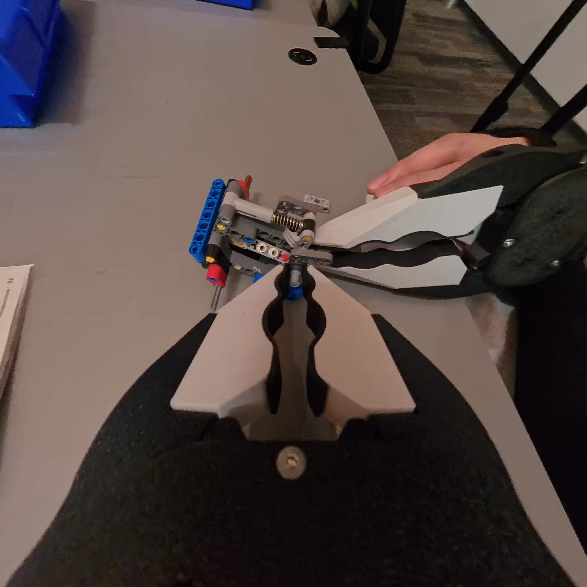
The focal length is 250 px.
(1) Tell me how far into the scene the white booklet near (12, 314) sits, measured from the camera. Report lengths in mm.
Solution: 139 millimeters.
(2) If I'm looking through this camera, how far away is the spot at (411, 122), in mm?
Solution: 1558 millimeters.
(3) Tell me how far into the scene the blue bin near (22, 63) sits, measured from the camera. Report lengths in mm.
Solution: 170 millimeters.
(4) Find which of the grey peg near (295, 276) and the spot at (188, 131) lies farther from the camera.
Solution: The spot at (188, 131).
